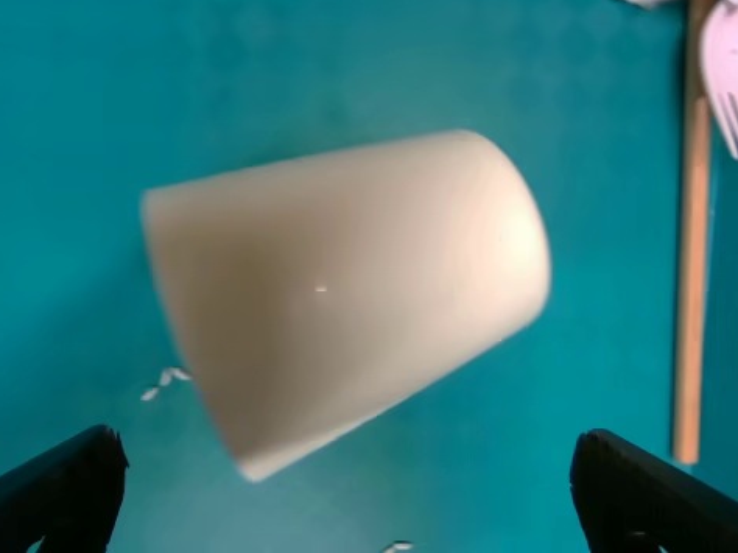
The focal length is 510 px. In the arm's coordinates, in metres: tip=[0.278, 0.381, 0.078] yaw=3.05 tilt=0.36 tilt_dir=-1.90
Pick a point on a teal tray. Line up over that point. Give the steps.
Teal tray: at (52, 102)
Going straight down, the gripper lands at: (327, 355)
Offset right in the image ≈ -0.089 m
Offset up in the image ≈ 0.083 m
Image right, in the arm's axes = (cos(yaw), sin(yaw)) = (cos(3.05), sin(3.05)) = (-0.996, 0.091)
Image up, in the arm's axes = (-sin(yaw), cos(yaw)) = (-0.091, -0.996)
Move = offset right × image right + offset up × image up = -0.089 × (-0.996, 0.091) + 0.083 × (-0.091, -0.996) = (0.081, -0.091) m
Goal = tip + move = (0.278, 0.381) + (0.081, -0.091) = (0.359, 0.290) m
Distance to move = √(0.081² + (-0.091)²) = 0.122 m
Lined up before moving (within 0.02 m)? 0.122 ≥ 0.02, so no
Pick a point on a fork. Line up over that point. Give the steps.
Fork: at (734, 33)
Going straight down, the gripper lands at: (327, 355)
Offset right in the image ≈ 0.131 m
Offset up in the image ≈ 0.107 m
Image right, in the arm's axes = (cos(yaw), sin(yaw)) = (cos(3.05), sin(3.05)) = (-0.996, 0.091)
Image up, in the arm's axes = (-sin(yaw), cos(yaw)) = (-0.091, -0.996)
Move = offset right × image right + offset up × image up = 0.131 × (-0.996, 0.091) + 0.107 × (-0.091, -0.996) = (-0.140, -0.095) m
Goal = tip + move = (0.278, 0.381) + (-0.140, -0.095) = (0.138, 0.286) m
Distance to move = √((-0.140)² + (-0.095)²) = 0.169 m
Lined up before moving (within 0.02 m)? 0.169 ≥ 0.02, so no
